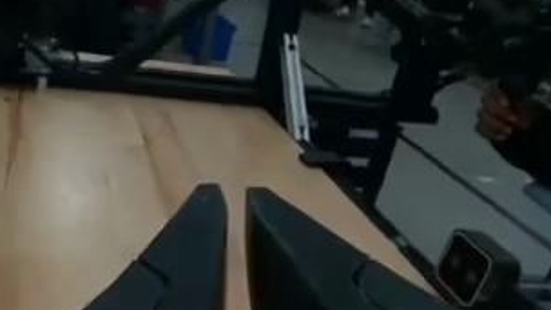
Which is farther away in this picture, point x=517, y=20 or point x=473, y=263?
Point x=517, y=20.

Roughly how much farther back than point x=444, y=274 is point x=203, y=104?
About 12.0 inches.

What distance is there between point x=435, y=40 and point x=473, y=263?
About 17.7 inches.

